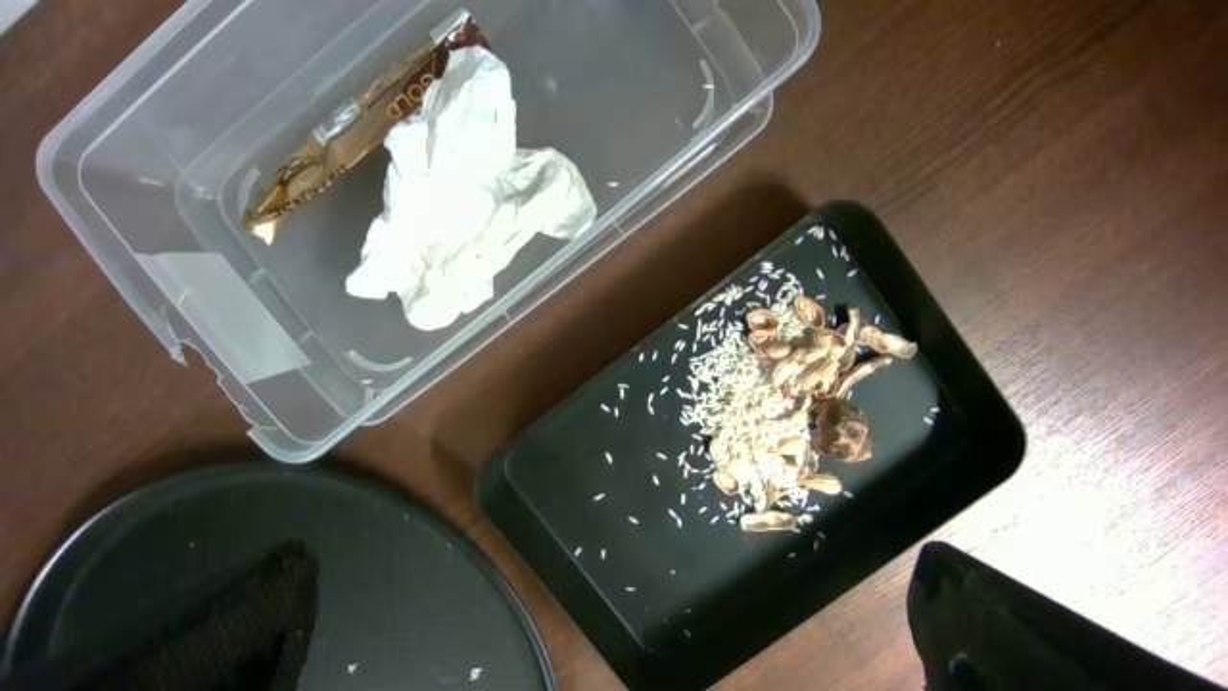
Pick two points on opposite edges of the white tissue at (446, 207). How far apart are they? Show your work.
Real size ≈ 9.0 cm
Opposite edges: (392, 130), (494, 274)
Size in the image = √((494 − 392)² + (274 − 130)²) = 176 px
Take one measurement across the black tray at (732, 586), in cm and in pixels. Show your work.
Real size ≈ 28.5 cm
Opposite edges: (557, 597), (946, 319)
Size in the image = √((946 − 557)² + (597 − 319)²) = 478 px
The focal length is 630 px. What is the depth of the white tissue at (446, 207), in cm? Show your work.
Depth = focal length × real size / size in the image = 630 × 9.0 / 176 = 32.2 cm
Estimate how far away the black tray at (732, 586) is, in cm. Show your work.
Depth = focal length × real size / size in the image = 630 × 28.5 / 478 = 37.6 cm
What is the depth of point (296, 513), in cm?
39.2
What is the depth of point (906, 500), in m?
0.380
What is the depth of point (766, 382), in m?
0.375
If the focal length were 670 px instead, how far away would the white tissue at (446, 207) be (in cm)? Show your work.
Depth = focal length × real size / size in the image = 670 × 9.0 / 176 = 34.3 cm
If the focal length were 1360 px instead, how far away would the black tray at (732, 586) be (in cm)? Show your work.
Depth = focal length × real size / size in the image = 1360 × 28.5 / 478 = 81.1 cm
